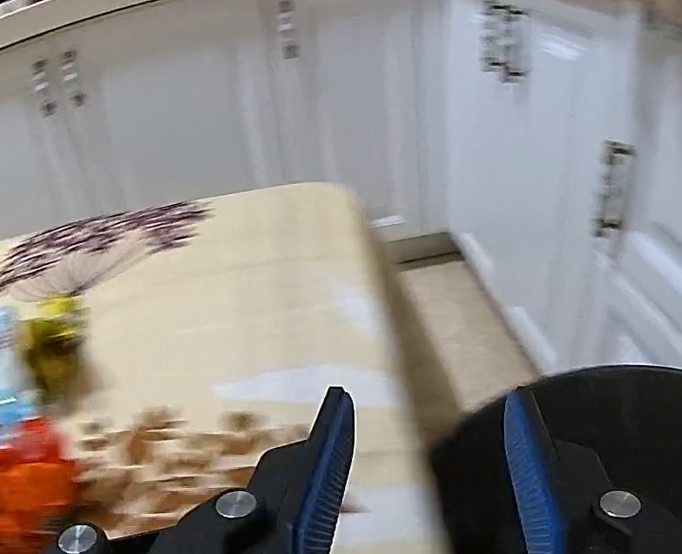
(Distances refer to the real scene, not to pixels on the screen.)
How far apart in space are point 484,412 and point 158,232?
23.5cm

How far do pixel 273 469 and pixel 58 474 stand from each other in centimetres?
12.0

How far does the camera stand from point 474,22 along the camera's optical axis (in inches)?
32.83

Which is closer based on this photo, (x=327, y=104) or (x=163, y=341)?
(x=163, y=341)

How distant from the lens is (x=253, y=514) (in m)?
0.078

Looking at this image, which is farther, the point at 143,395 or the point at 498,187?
the point at 498,187

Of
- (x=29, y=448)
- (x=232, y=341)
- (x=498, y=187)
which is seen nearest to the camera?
(x=29, y=448)

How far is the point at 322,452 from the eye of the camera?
0.096 meters

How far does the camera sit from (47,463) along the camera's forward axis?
16.3cm

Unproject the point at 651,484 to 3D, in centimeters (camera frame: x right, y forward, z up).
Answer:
(19.6, 28.8, -13.8)

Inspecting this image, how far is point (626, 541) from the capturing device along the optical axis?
0.209 ft

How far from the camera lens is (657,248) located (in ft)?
1.612

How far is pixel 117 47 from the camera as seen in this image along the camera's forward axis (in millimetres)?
914

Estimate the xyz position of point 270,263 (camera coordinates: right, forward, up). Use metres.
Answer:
(-0.039, 0.293, 0.007)

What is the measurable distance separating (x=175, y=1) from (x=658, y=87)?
2.773 feet

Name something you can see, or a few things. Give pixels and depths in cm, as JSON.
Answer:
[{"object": "black bin", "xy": [673, 492], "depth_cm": 28.2}]

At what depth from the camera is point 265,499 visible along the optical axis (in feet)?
0.276

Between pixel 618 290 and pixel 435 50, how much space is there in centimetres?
66.6
